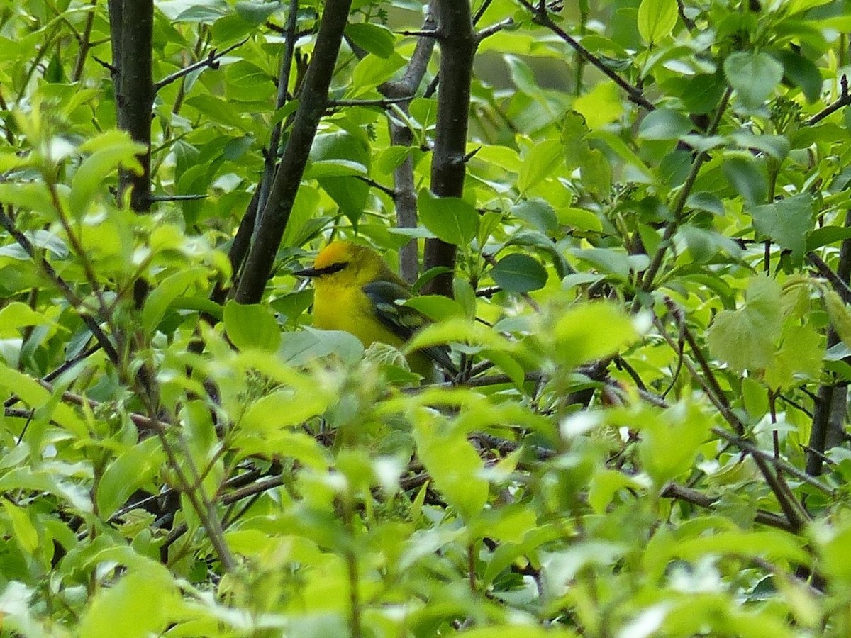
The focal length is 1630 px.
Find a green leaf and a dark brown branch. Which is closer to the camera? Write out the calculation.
Green leaf: pixel (452, 465), depth ≈ 83.4 cm
Dark brown branch: pixel (710, 502), depth ≈ 105.7 cm
Depths: 83.4 < 105.7
Closer to the camera: green leaf
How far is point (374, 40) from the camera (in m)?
1.219
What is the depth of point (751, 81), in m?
1.026
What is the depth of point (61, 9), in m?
1.316
